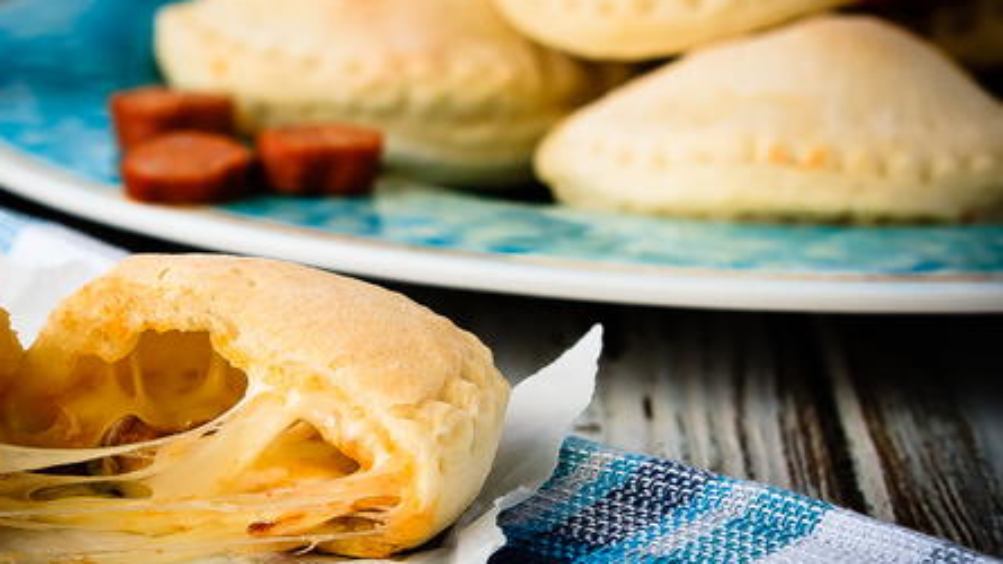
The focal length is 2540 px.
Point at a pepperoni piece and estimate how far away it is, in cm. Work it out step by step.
Pixel: (188, 168)
Edge pixels: (120, 172), (251, 165)
Size in pixels = sqrt((251 - 120)^2 + (172 - 165)^2) = 131 px
Actual size ≈ 2.7 cm
Distance = focal length * actual size / size in pixels = 2540 * 2.7 / 131 = 52.4 cm
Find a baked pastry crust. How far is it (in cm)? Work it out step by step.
Pixel: (373, 41)
Edge pixels: (161, 10), (584, 95)
Size in pixels = sqrt((584 - 161)^2 + (95 - 10)^2) = 431 px
Actual size ≈ 10.1 cm
Distance = focal length * actual size / size in pixels = 2540 * 10.1 / 431 = 59.5 cm
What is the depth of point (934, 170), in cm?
52.4
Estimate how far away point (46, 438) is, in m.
0.41
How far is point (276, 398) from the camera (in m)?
0.39
